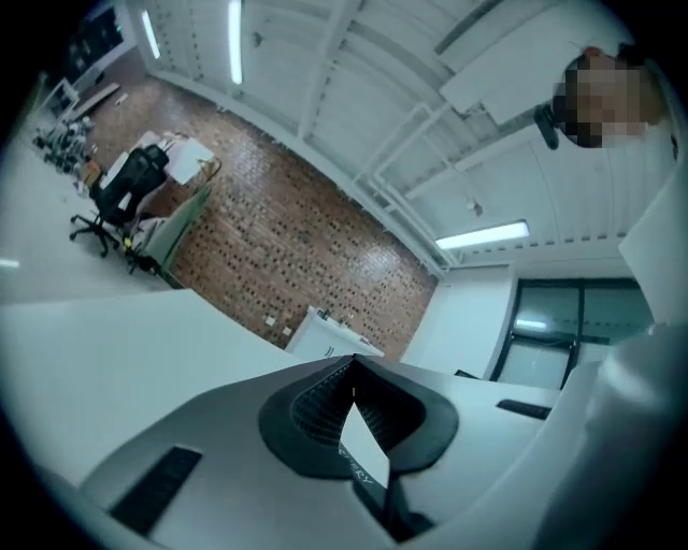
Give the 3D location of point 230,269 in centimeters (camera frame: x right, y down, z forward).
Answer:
(-140.3, -7.5, 165.5)

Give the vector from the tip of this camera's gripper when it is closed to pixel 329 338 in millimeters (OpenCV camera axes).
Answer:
(-225, 603, 1497)

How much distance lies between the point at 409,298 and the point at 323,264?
149.3 cm

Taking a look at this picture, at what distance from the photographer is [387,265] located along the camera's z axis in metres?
2.44

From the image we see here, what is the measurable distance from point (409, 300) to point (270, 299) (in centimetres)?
206.1

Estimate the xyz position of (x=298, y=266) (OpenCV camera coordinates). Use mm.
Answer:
(-645, -106, 1956)

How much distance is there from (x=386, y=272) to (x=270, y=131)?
9.066 ft

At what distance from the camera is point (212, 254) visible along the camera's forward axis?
5.164ft

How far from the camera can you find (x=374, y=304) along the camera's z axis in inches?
91.76

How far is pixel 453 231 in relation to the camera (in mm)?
2222

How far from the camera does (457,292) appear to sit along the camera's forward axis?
2351 millimetres

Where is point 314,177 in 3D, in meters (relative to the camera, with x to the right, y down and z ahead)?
(-0.506, -1.373, 2.055)

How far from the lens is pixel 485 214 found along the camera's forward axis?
1638 millimetres

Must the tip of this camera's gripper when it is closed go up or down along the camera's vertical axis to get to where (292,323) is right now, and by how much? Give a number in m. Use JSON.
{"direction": "down", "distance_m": 0.545}

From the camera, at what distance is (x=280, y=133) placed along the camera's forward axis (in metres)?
1.83

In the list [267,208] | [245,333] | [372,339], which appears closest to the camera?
[245,333]

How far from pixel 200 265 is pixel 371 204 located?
2381 millimetres

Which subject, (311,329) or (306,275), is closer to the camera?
(311,329)

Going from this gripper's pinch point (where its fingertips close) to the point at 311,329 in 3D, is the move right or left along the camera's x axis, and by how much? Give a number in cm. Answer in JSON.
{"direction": "left", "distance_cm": 39.8}

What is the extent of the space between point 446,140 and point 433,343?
2.58 meters

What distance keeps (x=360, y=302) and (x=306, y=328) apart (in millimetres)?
892

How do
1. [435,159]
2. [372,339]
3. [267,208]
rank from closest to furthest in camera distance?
[435,159] → [267,208] → [372,339]

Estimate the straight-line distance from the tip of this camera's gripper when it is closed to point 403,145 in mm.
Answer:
1910

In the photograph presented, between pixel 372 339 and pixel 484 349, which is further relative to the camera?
pixel 372 339

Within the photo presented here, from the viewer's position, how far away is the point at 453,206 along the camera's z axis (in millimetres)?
1866

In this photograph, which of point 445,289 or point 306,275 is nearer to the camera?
point 306,275

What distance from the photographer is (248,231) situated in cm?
174.1
